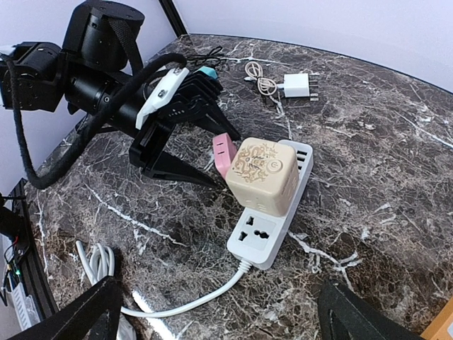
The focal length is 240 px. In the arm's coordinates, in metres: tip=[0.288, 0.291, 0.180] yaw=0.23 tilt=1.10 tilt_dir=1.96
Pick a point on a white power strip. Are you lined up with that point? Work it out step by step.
White power strip: at (258, 234)
Spot straight below the gripper: (270, 310)
Gap right in the picture ≈ -0.003 m
Gap up in the picture ≈ 0.080 m
Picture right, in the arm's axes = (cos(yaw), sin(yaw)) = (cos(0.23), sin(0.23)) = (0.974, 0.228)
Picture up, in the arm's axes = (-sin(yaw), cos(yaw)) = (-0.228, 0.974)
Move = gap right × picture right + gap up × picture up = -0.003 × (0.974, 0.228) + 0.080 × (-0.228, 0.974) = (-0.021, 0.077) m
Goal = tip + move = (0.288, 0.291) + (-0.021, 0.077) = (0.267, 0.368) m
Length of the move = √((-0.021)² + 0.077²) = 0.080 m
Lined up (within 0.02 m)? 0.080 ≥ 0.02, so no
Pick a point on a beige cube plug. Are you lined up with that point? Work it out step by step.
Beige cube plug: at (262, 180)
Spot straight below the gripper: (270, 310)
Gap right in the picture ≈ 0.013 m (measured in the arm's xy plane; from this camera angle, the point appears left of the landing spot)
Gap up in the picture ≈ 0.105 m
Picture right, in the arm's axes = (cos(yaw), sin(yaw)) = (cos(0.23), sin(0.23)) = (0.974, 0.228)
Picture up, in the arm's axes = (-sin(yaw), cos(yaw)) = (-0.228, 0.974)
Move = gap right × picture right + gap up × picture up = 0.013 × (0.974, 0.228) + 0.105 × (-0.228, 0.974) = (-0.011, 0.105) m
Goal = tip + move = (0.288, 0.291) + (-0.011, 0.105) = (0.277, 0.396) m
Length of the move = √((-0.011)² + 0.105²) = 0.106 m
Lined up (within 0.02 m)? 0.106 ≥ 0.02, so no
